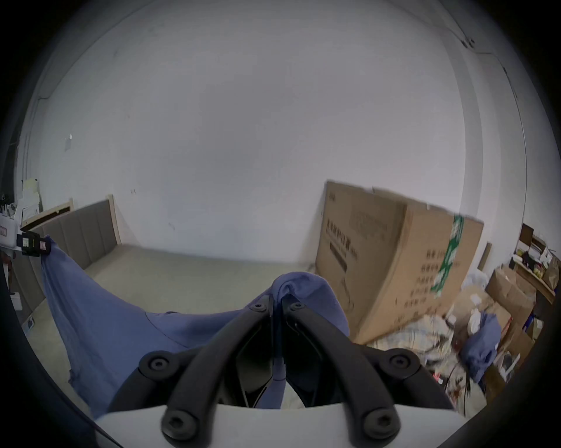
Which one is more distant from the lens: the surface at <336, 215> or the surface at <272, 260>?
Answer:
surface at <272, 260>
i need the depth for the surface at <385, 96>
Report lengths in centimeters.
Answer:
69.6
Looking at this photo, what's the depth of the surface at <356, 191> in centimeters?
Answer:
53.1
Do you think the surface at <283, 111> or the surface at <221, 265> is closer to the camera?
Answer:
surface at <283, 111>
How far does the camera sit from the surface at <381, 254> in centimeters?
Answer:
37.2
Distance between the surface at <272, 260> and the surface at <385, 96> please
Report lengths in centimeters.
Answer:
128.9
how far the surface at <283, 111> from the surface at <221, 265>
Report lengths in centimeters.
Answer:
91.4
